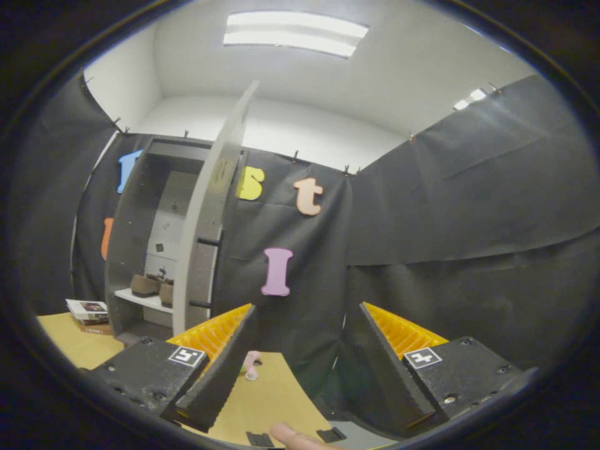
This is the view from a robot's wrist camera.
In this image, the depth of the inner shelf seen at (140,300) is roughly 0.472 m.
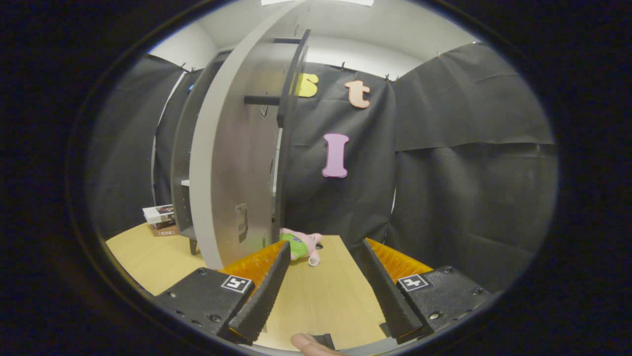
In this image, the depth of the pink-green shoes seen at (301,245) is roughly 0.685 m.
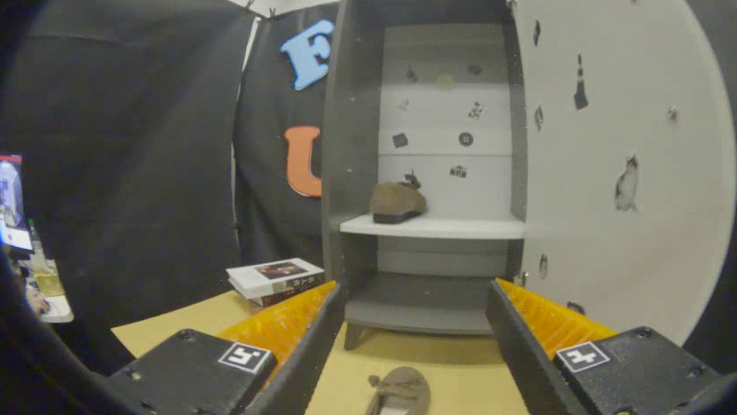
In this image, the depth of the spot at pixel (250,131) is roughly 1.173 m.
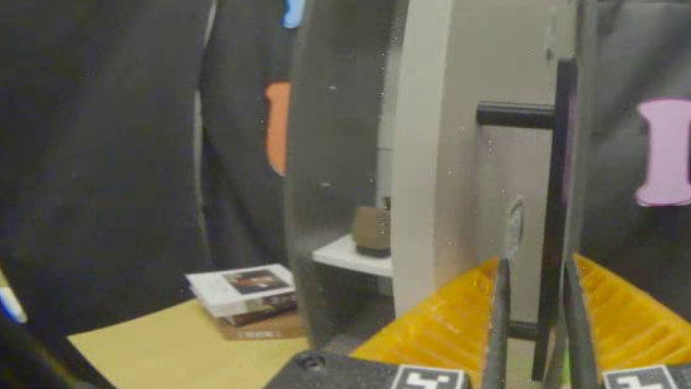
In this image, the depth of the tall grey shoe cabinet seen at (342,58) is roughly 0.624 m.
